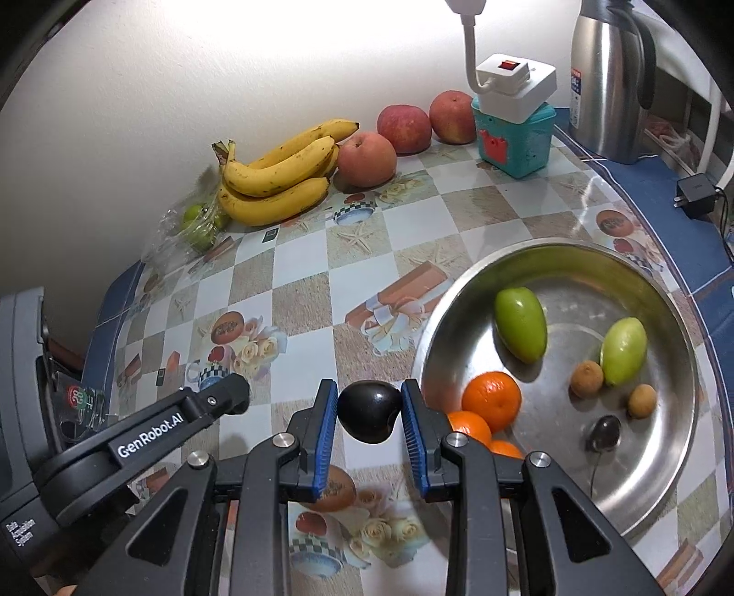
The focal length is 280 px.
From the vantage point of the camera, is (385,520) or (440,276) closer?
(385,520)

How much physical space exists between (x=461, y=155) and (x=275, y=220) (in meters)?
0.256

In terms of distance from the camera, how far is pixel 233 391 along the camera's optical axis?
0.163 meters

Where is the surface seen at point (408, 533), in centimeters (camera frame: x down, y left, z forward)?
(14.9, -3.0, 14.8)

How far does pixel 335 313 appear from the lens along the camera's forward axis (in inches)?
9.85

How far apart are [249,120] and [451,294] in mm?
403

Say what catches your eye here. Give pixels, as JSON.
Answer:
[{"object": "white power plug", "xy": [514, 93]}, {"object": "black charger", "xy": [695, 195]}, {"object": "steel bowl", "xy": [650, 458]}, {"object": "steel kettle", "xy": [610, 78]}]

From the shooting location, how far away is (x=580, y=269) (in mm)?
176

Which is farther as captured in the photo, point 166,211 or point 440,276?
point 166,211

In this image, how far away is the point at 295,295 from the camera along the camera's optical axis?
273 mm

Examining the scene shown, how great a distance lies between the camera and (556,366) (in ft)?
0.555

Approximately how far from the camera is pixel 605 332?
163mm

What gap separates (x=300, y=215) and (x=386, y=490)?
318 millimetres

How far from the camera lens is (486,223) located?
0.241m

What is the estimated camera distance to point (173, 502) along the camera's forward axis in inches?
1.92

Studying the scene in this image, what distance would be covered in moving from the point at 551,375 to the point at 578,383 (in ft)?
0.082

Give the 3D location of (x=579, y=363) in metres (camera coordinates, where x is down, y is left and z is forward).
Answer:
(0.036, -0.158, 0.163)

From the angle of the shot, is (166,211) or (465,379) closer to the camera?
(465,379)
